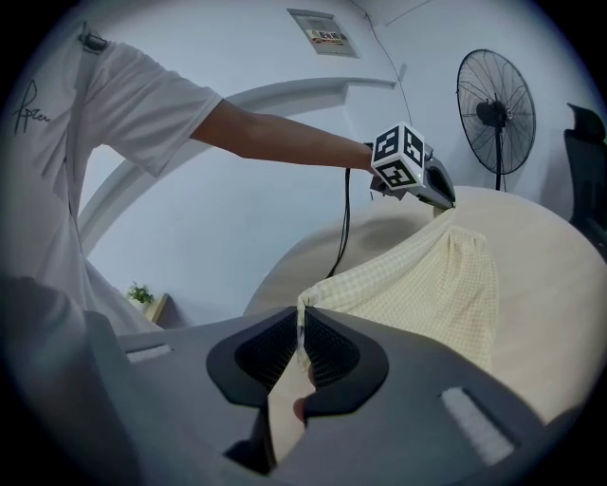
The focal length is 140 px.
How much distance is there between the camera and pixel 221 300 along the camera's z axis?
0.89m

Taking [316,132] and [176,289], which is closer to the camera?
[316,132]

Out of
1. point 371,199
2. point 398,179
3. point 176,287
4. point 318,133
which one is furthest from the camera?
point 371,199

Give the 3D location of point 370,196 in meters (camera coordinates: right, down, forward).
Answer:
(0.579, -0.365, 1.176)

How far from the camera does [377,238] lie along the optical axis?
37.6 cm

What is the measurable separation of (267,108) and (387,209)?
0.88 metres

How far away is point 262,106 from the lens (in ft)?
2.18

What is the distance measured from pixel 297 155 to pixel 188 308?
1.18 metres

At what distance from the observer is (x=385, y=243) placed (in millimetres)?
345

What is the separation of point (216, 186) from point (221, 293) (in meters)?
0.70

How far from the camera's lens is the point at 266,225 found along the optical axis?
89.8 cm

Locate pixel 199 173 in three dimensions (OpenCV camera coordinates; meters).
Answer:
(-0.584, -0.362, 0.654)

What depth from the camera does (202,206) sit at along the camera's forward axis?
0.71 m

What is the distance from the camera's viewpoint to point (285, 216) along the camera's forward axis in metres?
0.93

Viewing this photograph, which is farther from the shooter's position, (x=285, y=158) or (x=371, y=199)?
(x=371, y=199)

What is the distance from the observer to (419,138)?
0.545ft

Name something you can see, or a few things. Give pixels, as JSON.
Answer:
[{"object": "pants", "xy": [417, 276]}]

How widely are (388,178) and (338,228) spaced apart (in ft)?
0.98
